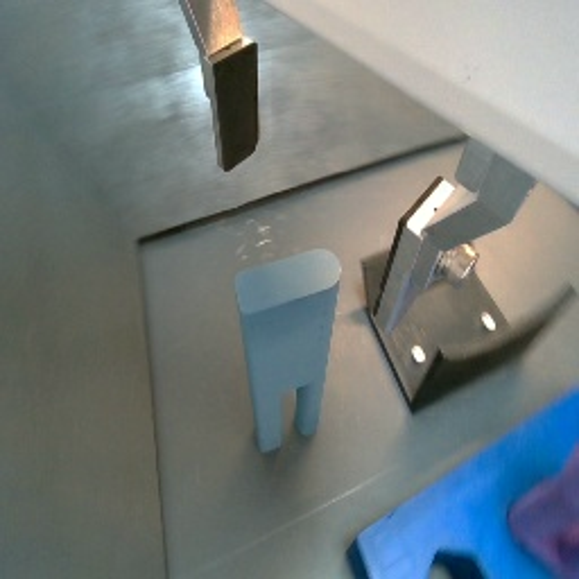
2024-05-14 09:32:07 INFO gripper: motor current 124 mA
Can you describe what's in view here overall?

A two-fingered gripper is held open above a grey metallic surface, with a pale blue-grey two-legged piece standing between its fingers. Nearby is a dark bracket with two light spots that look like holes, and a bright blue object with something purple on it sits in the lower right corner.

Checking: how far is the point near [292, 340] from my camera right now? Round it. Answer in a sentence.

Measured from the camera, the point near [292, 340] is 8 in away.

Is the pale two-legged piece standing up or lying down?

It is standing upright on its two legs.

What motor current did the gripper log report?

124 mA

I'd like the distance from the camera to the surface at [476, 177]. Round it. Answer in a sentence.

Seen from the camera, the surface at [476, 177] lies at a depth of 3 in.

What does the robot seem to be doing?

Apparently getting ready to grasp the pale two-legged piece

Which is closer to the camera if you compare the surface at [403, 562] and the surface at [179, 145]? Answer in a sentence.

Of the surface at [403, 562] and the surface at [179, 145], nearest the camera position is the surface at [403, 562].

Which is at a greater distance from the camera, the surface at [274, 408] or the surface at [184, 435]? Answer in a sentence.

Of the surface at [274, 408] and the surface at [184, 435], the one sitting further away is the surface at [184, 435].

